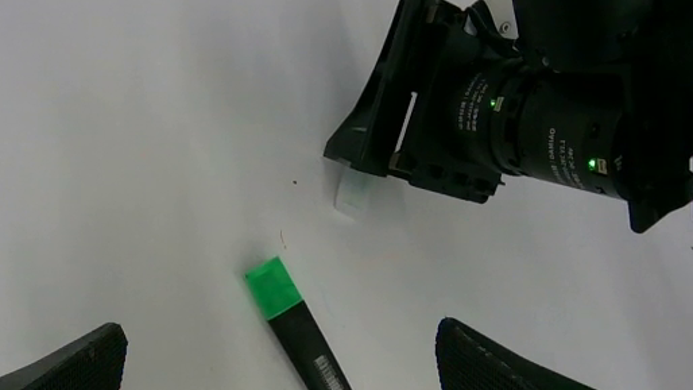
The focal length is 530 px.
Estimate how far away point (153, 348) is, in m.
0.295
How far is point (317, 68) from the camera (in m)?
0.411
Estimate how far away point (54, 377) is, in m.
0.105
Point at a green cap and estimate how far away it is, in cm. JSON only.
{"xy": [277, 294], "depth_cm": 32.2}
